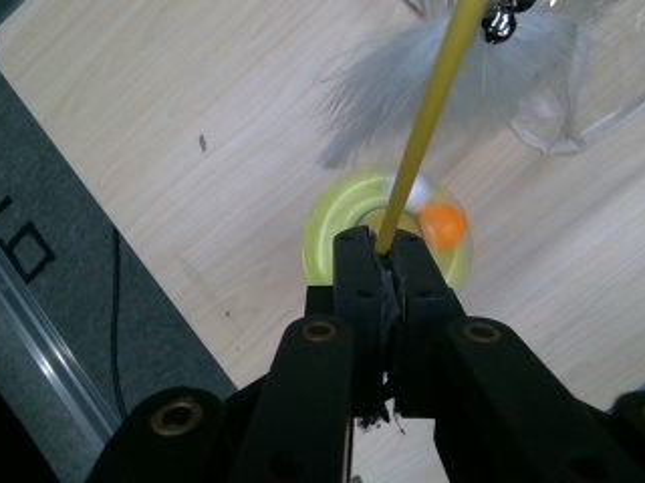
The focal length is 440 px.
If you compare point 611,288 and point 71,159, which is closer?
point 611,288

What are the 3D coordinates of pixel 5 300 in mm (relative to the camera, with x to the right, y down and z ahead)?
(-824, 154, 1156)

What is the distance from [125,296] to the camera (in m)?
1.107

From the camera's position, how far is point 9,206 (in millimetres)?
1151

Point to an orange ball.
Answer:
[444, 228]

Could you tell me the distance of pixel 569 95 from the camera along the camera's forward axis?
10.82 inches

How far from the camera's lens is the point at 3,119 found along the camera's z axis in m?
1.151

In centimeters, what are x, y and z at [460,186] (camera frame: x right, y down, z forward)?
(11.3, -4.5, 35.4)

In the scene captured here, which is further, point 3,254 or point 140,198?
point 3,254

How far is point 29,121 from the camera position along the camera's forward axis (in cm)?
113.7

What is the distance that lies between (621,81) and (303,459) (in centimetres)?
39.9

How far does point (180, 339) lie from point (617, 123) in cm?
104.5

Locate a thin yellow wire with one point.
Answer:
(428, 121)

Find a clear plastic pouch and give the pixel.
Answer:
(615,69)

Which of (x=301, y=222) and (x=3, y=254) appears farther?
(x=3, y=254)

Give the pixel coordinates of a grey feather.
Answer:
(414, 99)

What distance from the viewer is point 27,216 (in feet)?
3.750

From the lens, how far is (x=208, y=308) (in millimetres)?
391

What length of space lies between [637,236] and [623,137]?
0.078 m

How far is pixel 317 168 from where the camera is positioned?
373 mm

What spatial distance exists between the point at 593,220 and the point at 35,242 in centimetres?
124.6
